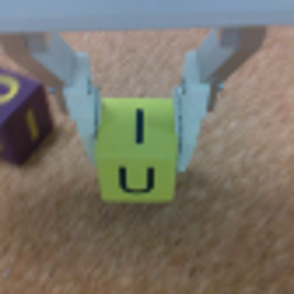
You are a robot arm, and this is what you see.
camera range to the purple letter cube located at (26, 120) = 0.192 meters.
